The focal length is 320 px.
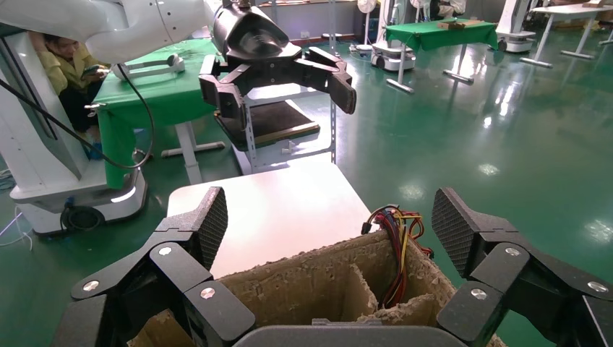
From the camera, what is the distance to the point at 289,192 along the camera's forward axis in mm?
1038

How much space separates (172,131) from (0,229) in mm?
1397

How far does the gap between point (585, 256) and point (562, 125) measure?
1.664 metres

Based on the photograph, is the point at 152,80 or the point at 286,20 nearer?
the point at 152,80

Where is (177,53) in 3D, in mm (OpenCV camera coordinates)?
(-785, -741, 1875)

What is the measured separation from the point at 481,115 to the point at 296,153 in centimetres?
211.8

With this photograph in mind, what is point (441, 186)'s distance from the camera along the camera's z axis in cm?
209.1

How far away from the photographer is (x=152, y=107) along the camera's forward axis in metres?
1.265

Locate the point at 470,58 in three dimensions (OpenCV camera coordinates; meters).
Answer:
(2.357, -1.724, 4.569)

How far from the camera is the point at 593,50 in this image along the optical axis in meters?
4.719

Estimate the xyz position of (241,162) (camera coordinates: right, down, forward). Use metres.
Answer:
(-0.493, -0.108, 2.326)

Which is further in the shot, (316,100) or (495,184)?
(316,100)

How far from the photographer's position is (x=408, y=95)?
3440 mm

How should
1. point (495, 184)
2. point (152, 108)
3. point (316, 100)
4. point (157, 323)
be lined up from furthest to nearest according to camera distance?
point (316, 100)
point (495, 184)
point (152, 108)
point (157, 323)

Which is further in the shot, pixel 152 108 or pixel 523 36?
pixel 523 36

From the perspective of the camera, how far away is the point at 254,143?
163.3cm

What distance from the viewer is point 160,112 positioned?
1.289 m

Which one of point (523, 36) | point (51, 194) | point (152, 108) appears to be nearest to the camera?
point (152, 108)

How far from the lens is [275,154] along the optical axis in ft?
5.802

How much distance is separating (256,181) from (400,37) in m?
2.778

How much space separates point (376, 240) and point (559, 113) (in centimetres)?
346.2

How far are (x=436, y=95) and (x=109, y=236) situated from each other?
324.3cm

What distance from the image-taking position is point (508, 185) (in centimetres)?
207.9
